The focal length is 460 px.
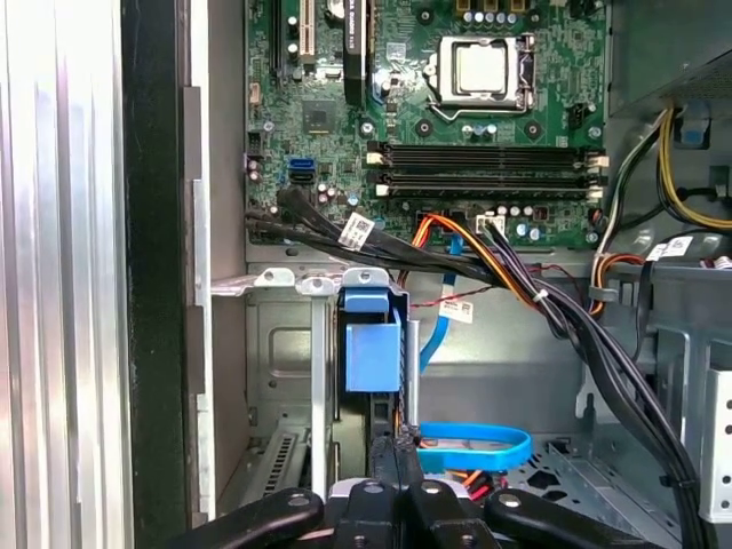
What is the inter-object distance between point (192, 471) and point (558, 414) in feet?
0.91

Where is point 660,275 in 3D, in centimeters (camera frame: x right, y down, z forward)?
(16.3, -0.3, 24.8)

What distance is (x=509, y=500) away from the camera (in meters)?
0.11

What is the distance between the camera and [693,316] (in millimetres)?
229

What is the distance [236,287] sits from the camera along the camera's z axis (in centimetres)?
18.2

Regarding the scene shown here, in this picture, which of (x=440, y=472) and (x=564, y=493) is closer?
(x=440, y=472)

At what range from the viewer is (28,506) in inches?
13.07

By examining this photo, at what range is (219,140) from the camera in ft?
0.82

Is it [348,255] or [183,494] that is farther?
[348,255]

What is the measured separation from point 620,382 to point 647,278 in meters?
0.07

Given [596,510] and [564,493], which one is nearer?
[596,510]

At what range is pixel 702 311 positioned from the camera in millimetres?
223

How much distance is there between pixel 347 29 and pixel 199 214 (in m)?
0.14

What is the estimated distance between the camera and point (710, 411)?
0.577ft

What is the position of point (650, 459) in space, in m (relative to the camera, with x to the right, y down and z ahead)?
(0.173, 0.108, 0.271)

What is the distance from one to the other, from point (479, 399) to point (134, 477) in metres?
0.25

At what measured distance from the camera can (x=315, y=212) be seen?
10.03 inches

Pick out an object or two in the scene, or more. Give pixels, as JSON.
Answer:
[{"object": "blue ribbon", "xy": [475, 445]}]
